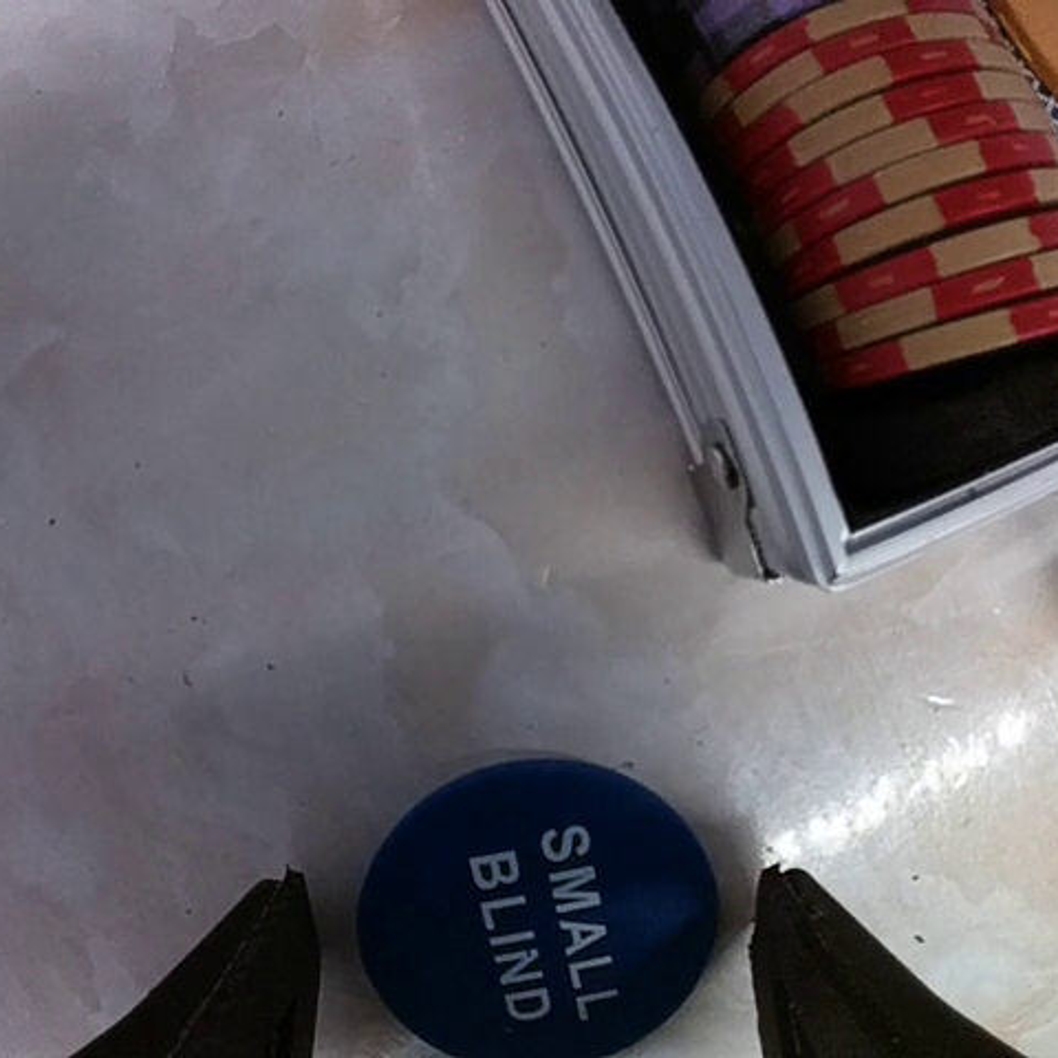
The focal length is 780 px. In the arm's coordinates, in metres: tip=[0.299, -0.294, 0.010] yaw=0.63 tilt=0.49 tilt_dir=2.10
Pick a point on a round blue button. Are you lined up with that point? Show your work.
Round blue button: pixel (536, 904)
Spot straight below the gripper: (532, 915)
Gap right in the picture ≈ 0.000 m
Gap up in the picture ≈ 0.002 m
Picture right, in the arm's axes = (cos(yaw), sin(yaw)) = (cos(0.63), sin(0.63)) = (0.808, 0.589)
Picture up, in the arm's axes = (-sin(yaw), cos(yaw)) = (-0.589, 0.808)
Move = gap right × picture right + gap up × picture up = 0.000 × (0.808, 0.589) + 0.002 × (-0.589, 0.808) = (-0.001, 0.002) m
New position = tip + move = (0.299, -0.294) + (-0.001, 0.002) = (0.298, -0.292) m
Length of the move = √((-0.001)² + 0.002²) = 0.002 m
Lined up (within 0.02 m)? 0.002 < 0.02, so yes
